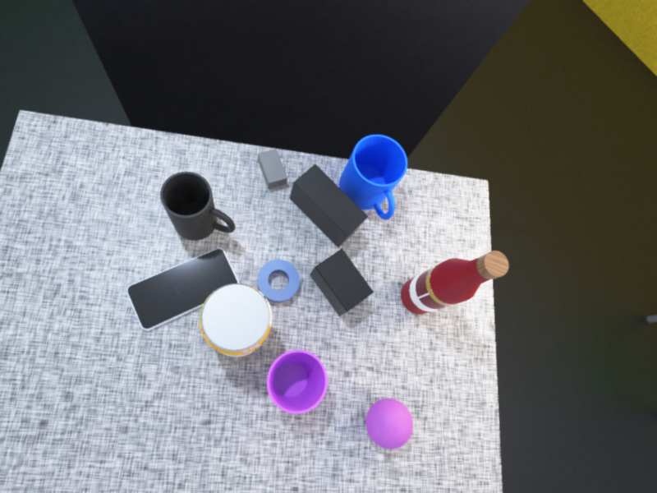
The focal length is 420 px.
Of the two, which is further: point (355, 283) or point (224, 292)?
point (355, 283)

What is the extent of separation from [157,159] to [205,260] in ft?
0.612

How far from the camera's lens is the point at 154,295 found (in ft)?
2.013

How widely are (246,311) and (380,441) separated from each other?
0.262m

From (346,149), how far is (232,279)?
29.06 inches

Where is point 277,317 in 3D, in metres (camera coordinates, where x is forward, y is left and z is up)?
(0.645, 0.078, -0.108)

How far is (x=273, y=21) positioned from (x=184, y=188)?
1.373ft

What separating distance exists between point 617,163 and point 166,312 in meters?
2.147

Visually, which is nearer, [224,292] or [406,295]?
[224,292]

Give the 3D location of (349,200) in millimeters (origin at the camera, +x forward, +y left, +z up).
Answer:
(647, -32, 70)

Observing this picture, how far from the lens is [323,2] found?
76.9 cm

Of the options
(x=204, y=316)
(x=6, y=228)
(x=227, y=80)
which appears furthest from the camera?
(x=227, y=80)

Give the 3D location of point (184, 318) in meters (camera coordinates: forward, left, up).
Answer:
(0.620, 0.211, -0.105)

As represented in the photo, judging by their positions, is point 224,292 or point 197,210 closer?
point 224,292

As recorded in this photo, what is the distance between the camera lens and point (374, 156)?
0.709m

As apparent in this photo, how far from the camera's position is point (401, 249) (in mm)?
714

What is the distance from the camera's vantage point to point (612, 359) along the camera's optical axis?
169.8cm

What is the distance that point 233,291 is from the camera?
50.7cm

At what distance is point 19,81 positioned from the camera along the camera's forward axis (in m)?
1.556

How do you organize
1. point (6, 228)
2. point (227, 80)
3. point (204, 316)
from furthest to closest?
point (227, 80)
point (6, 228)
point (204, 316)

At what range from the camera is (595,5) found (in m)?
2.204

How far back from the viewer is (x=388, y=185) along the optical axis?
0.629 metres

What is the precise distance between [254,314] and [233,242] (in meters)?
0.192
